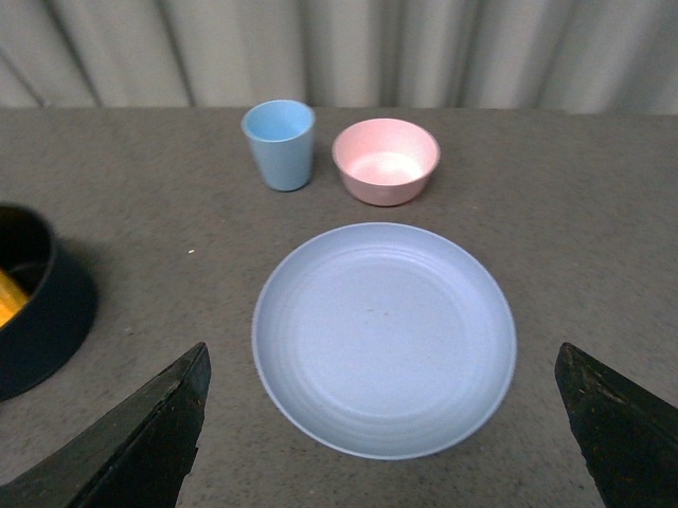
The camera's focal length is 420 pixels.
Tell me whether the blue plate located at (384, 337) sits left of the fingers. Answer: No.
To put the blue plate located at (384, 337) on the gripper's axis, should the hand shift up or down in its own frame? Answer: Down.
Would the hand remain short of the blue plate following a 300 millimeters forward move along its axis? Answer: No.
